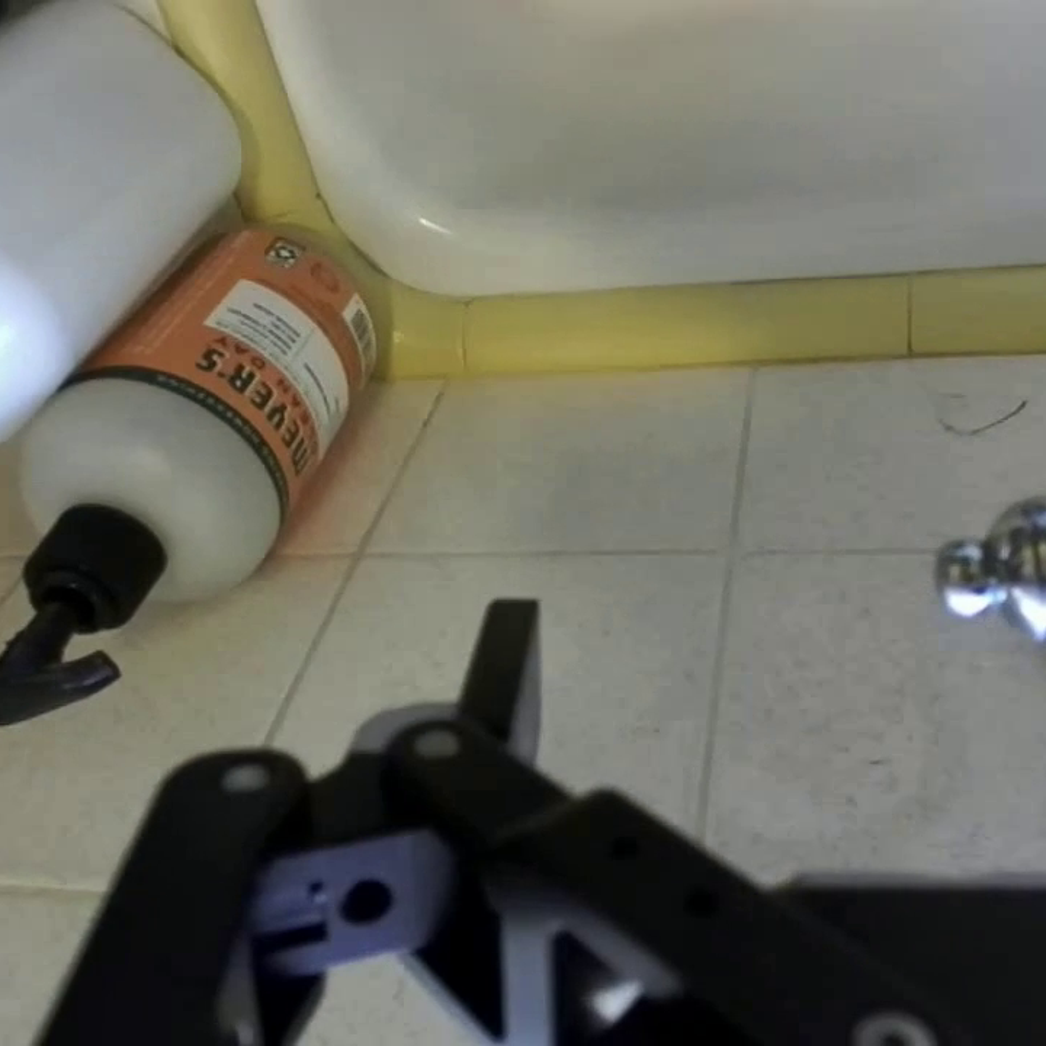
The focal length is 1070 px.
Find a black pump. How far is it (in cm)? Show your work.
Pixel: (99, 557)
Endpoints: (16, 722), (129, 516)
Apparent span = √((129 − 16)² + (722 − 516)²) = 235 px
Actual span ≈ 5.8 cm
Depth = focal length × actual span / apparent span = 1070 × 5.8 / 235 = 26.4 cm
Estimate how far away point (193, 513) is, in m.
0.27
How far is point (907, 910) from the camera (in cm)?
9.2
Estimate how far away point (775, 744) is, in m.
0.24
